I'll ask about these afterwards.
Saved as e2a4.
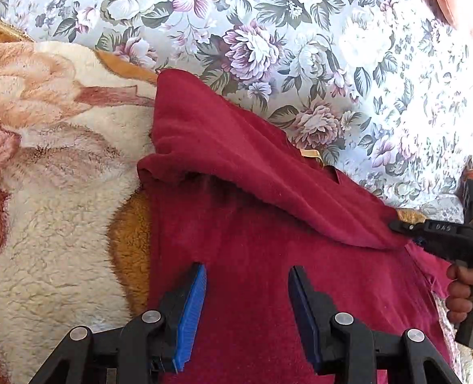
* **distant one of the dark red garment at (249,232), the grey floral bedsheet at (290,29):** the grey floral bedsheet
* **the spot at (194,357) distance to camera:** 8.2 centimetres
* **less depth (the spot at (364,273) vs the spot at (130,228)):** the spot at (130,228)
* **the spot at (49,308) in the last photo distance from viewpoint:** 6.7 centimetres
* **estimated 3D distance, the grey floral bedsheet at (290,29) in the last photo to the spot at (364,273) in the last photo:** 31.4 centimetres
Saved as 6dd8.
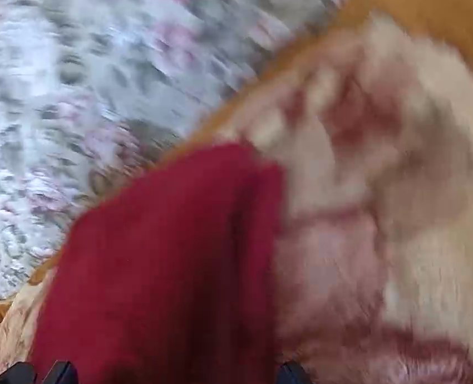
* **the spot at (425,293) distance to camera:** 9.9 centimetres
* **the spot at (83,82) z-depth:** 37.5 centimetres
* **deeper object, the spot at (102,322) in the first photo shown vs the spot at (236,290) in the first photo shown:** the spot at (236,290) in the first photo shown
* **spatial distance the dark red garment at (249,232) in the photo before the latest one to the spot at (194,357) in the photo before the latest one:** 8.3 centimetres
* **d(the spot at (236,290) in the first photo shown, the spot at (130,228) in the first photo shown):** 6.2 centimetres
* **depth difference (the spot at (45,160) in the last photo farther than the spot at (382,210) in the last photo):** 29.8 centimetres
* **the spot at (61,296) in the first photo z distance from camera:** 7.4 centimetres
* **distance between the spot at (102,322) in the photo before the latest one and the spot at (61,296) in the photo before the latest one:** 2.0 centimetres
